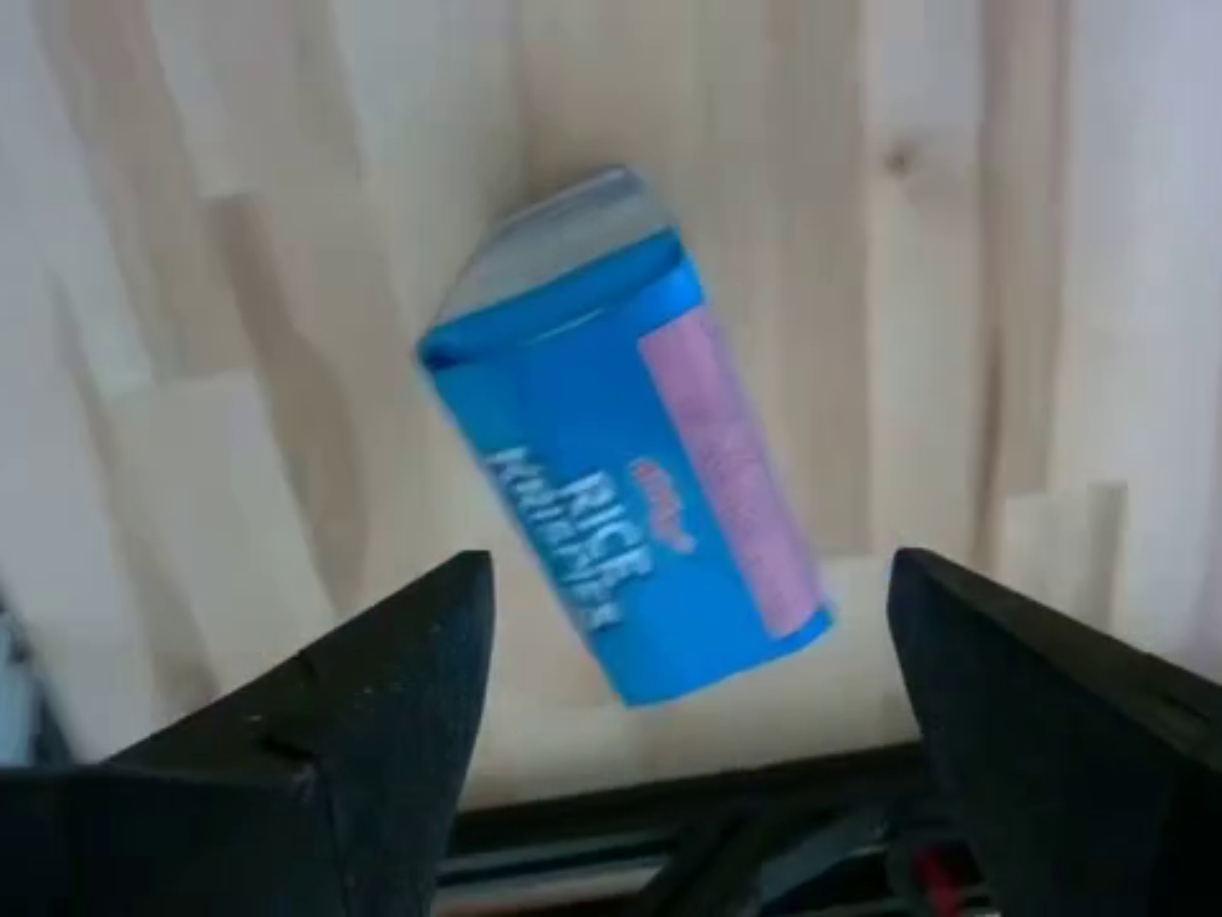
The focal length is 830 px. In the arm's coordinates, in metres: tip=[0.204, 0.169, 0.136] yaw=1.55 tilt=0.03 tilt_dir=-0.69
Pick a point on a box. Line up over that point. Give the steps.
Box: at (627, 485)
Going straight down, the gripper lands at: (707, 533)
Offset right in the image ≈ -0.012 m
Offset up in the image ≈ 0.008 m
Image right, in the arm's axes = (cos(yaw), sin(yaw)) = (cos(1.55), sin(1.55)) = (0.021, 1.000)
Image up, in the arm's axes = (-sin(yaw), cos(yaw)) = (-1.000, 0.021)
Move = offset right × image right + offset up × image up = -0.012 × (0.021, 1.000) + 0.008 × (-1.000, 0.021) = (-0.008, -0.012) m
Goal = tip + move = (0.204, 0.169) + (-0.008, -0.012) = (0.196, 0.157) m
Length of the move = √((-0.008)² + (-0.012)²) = 0.014 m
Lined up to begin with (within 0.02 m)? 0.014 < 0.02, so yes
